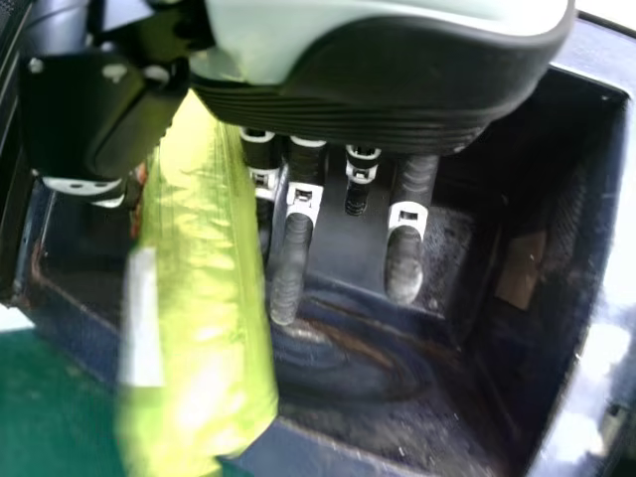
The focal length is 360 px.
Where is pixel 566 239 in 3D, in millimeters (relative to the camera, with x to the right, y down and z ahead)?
(133, 14, 178)

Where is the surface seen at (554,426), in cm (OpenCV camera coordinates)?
(9.3, 8.9, 11.8)

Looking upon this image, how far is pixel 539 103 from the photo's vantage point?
0.17 metres

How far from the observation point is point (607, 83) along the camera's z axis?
5.01 inches

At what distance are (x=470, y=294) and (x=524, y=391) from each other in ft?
0.78

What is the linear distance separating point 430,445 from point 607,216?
0.455 ft

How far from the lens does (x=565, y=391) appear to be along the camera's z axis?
0.12m

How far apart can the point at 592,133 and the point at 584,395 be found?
5.25 inches

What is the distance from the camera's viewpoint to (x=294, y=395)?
0.597 ft

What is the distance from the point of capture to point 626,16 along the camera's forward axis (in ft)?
0.39

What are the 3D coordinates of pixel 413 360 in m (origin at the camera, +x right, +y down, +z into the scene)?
(0.075, 0.132, 0.309)

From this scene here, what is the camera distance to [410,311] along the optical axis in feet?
1.39

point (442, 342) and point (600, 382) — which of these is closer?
point (600, 382)

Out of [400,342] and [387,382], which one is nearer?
[387,382]

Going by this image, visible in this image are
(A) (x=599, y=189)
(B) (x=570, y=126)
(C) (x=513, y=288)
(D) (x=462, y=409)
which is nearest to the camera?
(A) (x=599, y=189)

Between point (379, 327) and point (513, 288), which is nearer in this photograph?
point (513, 288)

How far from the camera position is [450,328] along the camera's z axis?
396mm

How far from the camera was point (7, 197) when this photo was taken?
0.548 ft

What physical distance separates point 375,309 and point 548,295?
266mm

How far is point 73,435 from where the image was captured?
0.13 meters

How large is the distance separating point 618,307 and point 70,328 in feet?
0.94

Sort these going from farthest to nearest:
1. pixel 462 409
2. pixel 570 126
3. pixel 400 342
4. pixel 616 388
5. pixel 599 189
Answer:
pixel 400 342, pixel 462 409, pixel 570 126, pixel 599 189, pixel 616 388

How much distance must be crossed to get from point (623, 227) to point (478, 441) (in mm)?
135
